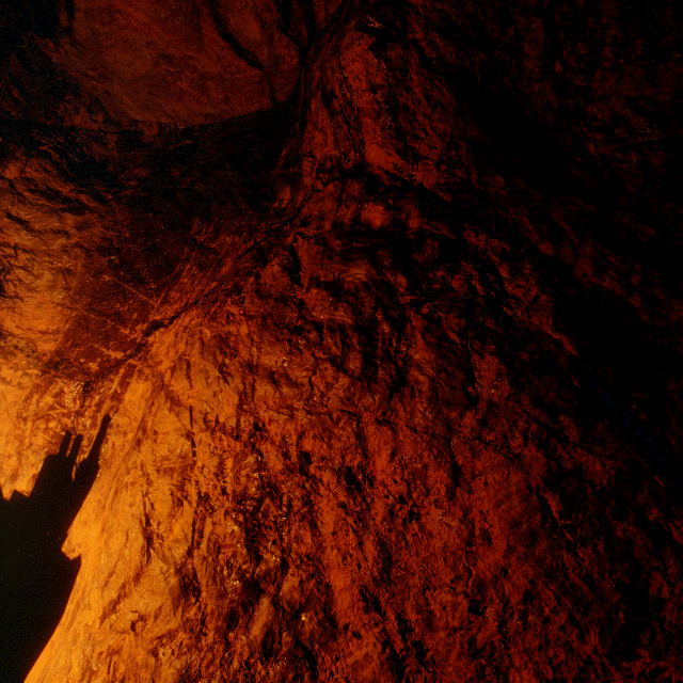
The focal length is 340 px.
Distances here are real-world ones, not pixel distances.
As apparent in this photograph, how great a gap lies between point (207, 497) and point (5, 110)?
344 centimetres

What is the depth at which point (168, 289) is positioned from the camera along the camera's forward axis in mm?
2605

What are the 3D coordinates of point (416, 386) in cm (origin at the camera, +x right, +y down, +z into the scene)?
(31, 19, 141)

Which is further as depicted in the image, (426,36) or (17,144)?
(17,144)

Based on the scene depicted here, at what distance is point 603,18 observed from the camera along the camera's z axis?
55.1 inches

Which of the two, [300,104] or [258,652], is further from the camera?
[300,104]

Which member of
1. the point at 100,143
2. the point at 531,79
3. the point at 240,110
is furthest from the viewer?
the point at 100,143

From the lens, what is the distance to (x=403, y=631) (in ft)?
4.18

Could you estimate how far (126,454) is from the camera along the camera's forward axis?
6.52 ft

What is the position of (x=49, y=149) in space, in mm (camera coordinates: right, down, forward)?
(-2517, -1652, 2945)

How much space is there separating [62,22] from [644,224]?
3877mm

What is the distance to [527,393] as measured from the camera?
4.15ft

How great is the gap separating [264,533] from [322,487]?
32 cm

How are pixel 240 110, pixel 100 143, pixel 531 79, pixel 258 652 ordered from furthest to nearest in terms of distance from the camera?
1. pixel 100 143
2. pixel 240 110
3. pixel 531 79
4. pixel 258 652

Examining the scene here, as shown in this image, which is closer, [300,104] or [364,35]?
[364,35]

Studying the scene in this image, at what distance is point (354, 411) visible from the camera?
1486 millimetres

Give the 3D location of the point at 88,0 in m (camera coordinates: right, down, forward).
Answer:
(-1.68, -2.26, 2.26)

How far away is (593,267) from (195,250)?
8.24ft

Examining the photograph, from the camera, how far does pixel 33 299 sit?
283 centimetres

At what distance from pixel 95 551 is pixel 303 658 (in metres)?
1.29

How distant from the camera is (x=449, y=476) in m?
1.30

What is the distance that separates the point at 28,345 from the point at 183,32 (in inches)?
102

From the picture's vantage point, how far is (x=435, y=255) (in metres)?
1.42
